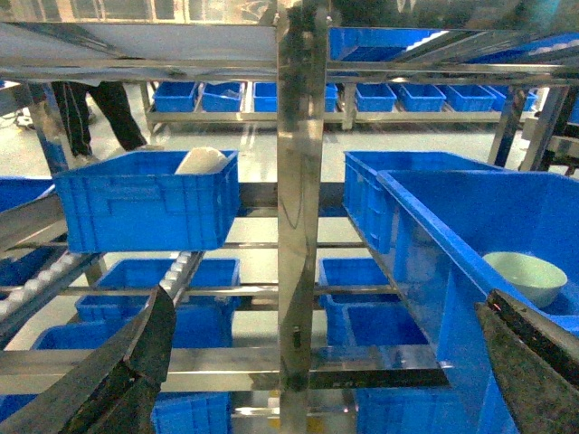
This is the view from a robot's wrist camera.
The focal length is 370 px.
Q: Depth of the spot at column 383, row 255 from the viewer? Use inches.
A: approx. 28.1 inches
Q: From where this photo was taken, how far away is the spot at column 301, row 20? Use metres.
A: approx. 0.261 metres
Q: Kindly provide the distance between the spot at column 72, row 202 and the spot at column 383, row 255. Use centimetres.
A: approx. 61.3 centimetres
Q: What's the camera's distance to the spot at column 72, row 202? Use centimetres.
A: approx. 71.0 centimetres
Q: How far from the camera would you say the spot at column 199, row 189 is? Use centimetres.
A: approx. 71.8 centimetres
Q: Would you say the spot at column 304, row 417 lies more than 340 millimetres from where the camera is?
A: yes
